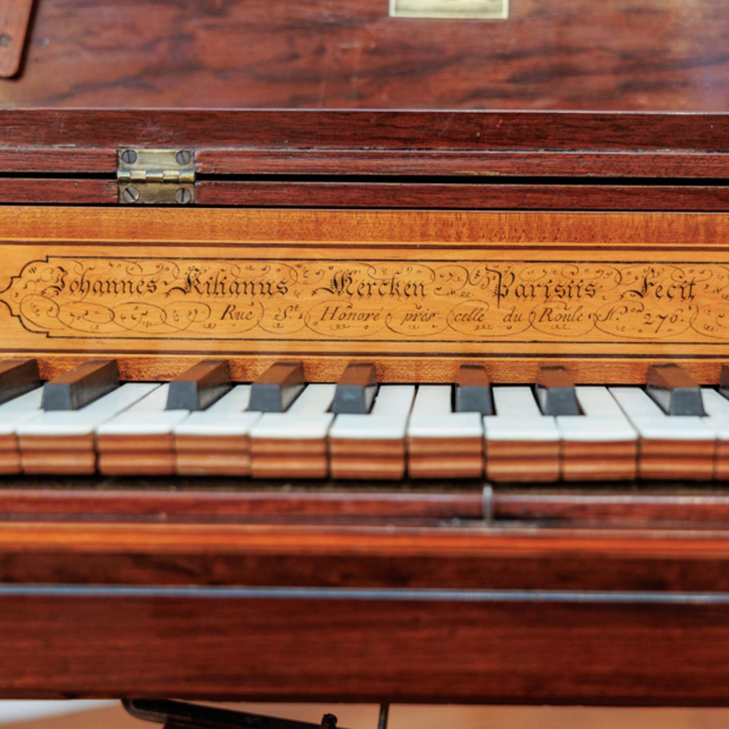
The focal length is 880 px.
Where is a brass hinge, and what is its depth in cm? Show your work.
Position in the image: (156, 176)
Edges: (116, 174), (194, 179)
Apparent span = sqrt((194 - 116)^2 + (179 - 174)^2) = 78 px
Actual span: about 2.6 cm
Depth = focal length * actual span / apparent span = 880 * 2.6 / 78 = 29.3 cm
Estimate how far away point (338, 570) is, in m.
0.24
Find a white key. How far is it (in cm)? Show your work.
Position in the image: (87, 412)
Edges: (18, 434), (156, 386)
Apparent span = sqrt((156 - 18)^2 + (434 - 386)^2) = 146 px
Actual span: about 4.2 cm
Depth = focal length * actual span / apparent span = 880 * 4.2 / 146 = 25.3 cm
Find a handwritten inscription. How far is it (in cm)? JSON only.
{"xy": [443, 303], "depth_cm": 29.6}
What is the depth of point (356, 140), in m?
0.31
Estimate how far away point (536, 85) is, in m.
0.35
